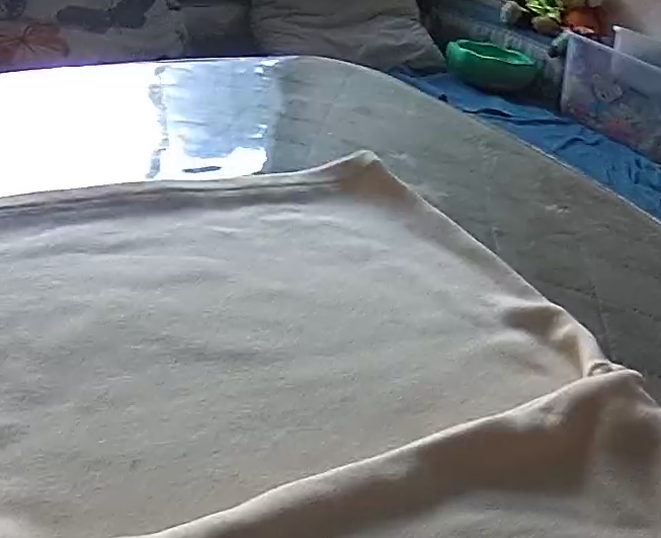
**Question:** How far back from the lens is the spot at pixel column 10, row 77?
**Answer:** 52.2 cm.

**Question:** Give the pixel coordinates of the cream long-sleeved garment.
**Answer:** column 168, row 355

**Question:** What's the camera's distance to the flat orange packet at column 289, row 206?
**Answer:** Can't see any flat orange packet.

